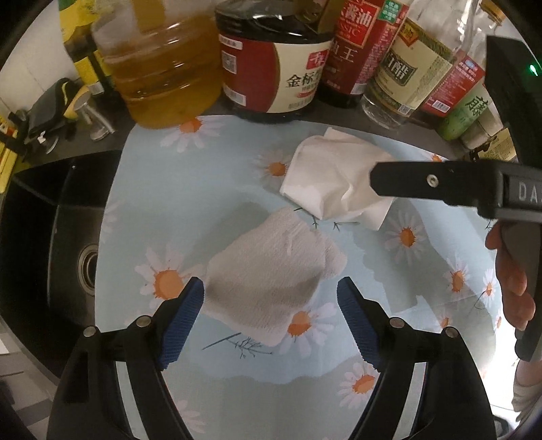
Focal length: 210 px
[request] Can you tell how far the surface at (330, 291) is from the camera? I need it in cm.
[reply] I'd say 15.9 cm.
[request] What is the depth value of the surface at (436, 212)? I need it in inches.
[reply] The camera is 7.3 in from the surface at (436, 212).
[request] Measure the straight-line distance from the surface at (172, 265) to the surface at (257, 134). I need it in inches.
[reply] Looks like 5.6 in.
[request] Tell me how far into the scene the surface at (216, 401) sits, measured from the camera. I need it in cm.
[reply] Maybe 12.8 cm.
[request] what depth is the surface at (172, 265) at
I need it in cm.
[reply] The camera is 15.4 cm from the surface at (172, 265).
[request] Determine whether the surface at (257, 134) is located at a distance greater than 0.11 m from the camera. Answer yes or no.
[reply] Yes
